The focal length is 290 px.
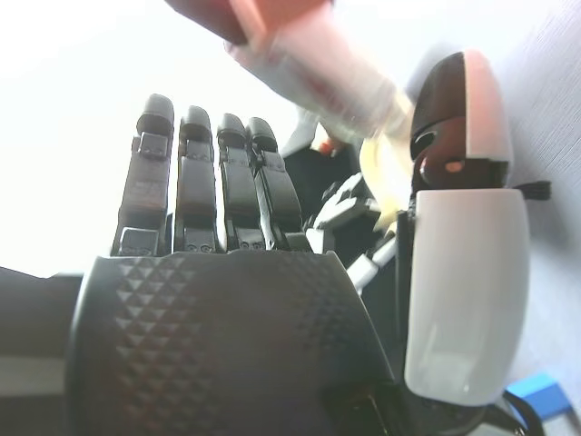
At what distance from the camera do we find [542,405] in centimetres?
21.5

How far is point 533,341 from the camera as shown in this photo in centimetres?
23.5
